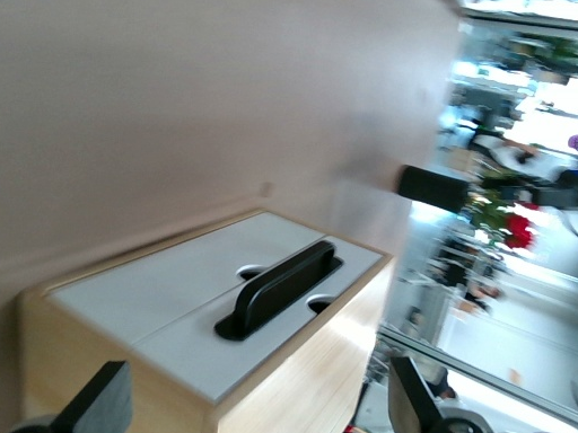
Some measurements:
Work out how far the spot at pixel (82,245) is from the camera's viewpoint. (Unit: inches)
15.3 inches
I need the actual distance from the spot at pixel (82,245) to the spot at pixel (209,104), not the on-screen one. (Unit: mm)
197 millimetres
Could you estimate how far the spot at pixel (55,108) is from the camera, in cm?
32.7 centimetres
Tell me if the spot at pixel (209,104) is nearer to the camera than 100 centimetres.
Yes
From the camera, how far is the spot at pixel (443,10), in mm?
1160 millimetres
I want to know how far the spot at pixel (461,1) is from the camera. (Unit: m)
1.295 metres
